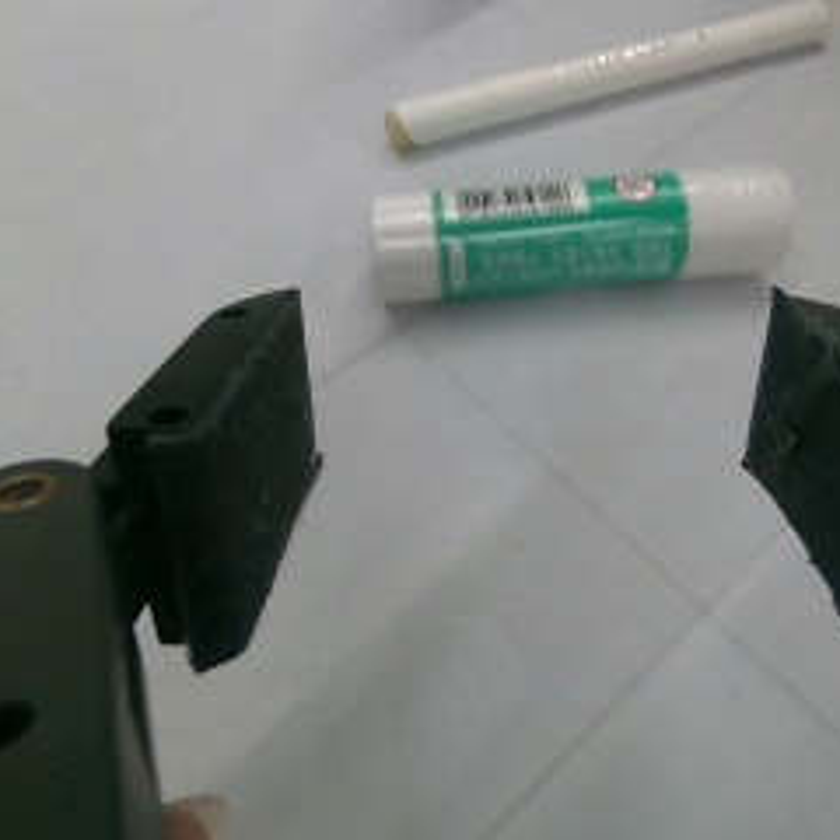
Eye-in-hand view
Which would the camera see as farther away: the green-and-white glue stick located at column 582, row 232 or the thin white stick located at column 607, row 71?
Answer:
The thin white stick
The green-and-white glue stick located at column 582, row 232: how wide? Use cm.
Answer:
2.3 centimeters
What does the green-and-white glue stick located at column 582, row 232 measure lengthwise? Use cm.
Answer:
9.5 centimeters
